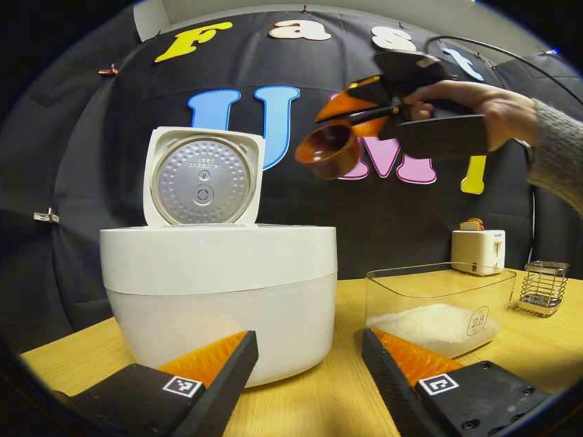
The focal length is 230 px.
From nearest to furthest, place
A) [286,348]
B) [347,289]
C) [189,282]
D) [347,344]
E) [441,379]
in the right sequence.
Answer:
[441,379], [189,282], [286,348], [347,344], [347,289]

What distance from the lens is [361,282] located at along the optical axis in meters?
0.655

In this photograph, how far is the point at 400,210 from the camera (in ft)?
2.093

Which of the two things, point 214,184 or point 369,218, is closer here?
point 214,184

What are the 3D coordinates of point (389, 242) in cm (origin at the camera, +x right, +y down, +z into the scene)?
(31.4, 8.3, 66.1)

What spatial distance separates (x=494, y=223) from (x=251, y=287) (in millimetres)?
982

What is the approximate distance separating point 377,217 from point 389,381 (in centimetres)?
61.7

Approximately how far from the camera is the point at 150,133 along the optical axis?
551mm

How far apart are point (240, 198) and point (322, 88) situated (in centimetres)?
46.9

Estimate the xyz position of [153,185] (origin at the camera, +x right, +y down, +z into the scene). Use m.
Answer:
(-0.253, -0.074, 0.352)

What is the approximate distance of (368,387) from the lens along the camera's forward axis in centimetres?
16.3

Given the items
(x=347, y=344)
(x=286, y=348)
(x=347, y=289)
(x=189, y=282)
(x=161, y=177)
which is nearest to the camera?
(x=189, y=282)

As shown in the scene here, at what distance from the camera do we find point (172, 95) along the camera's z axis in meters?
0.536

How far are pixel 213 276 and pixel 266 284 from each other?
1.56 inches

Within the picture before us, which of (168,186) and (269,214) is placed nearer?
(168,186)

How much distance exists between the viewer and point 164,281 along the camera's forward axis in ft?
0.414

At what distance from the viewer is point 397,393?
0.058m

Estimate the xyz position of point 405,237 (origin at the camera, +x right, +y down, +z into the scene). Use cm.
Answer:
(37.2, 6.6, 65.9)

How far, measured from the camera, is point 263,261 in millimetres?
155

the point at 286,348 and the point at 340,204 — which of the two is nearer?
the point at 286,348

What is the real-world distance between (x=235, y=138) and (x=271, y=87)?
1.026ft

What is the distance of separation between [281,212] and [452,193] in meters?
0.583

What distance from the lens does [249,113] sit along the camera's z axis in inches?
22.26
